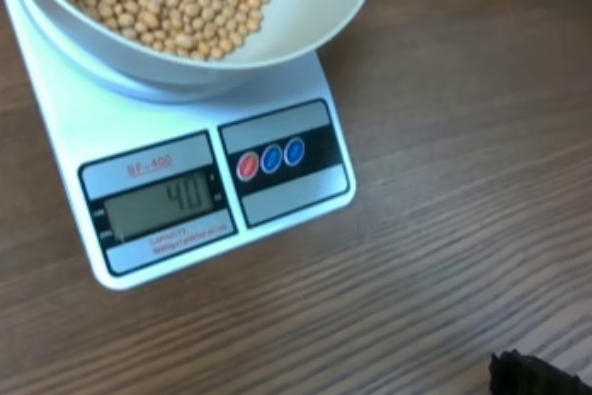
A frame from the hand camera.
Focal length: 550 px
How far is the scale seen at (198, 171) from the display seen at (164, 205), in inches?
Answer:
1.0 in
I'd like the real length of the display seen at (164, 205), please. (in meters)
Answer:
0.051 m
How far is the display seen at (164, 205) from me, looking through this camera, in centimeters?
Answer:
27.2 cm
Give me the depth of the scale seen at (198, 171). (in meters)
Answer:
0.278 m
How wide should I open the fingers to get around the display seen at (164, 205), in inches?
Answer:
0.8 in
